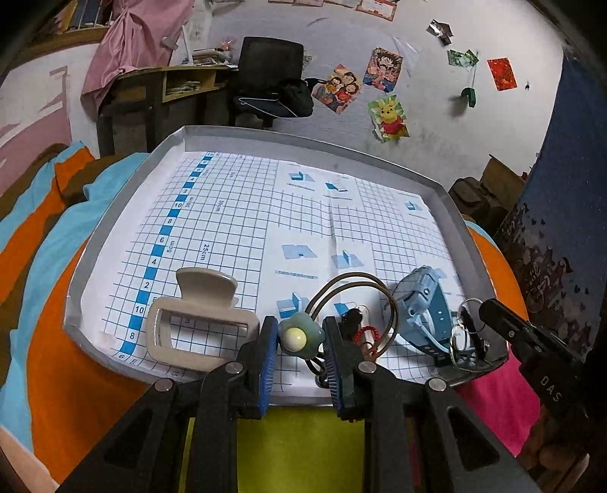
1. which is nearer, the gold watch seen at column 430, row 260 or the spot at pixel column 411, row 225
not in frame
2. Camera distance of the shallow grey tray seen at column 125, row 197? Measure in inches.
5.9
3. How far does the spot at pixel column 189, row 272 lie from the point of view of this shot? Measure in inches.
4.2
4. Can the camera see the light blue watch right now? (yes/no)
yes
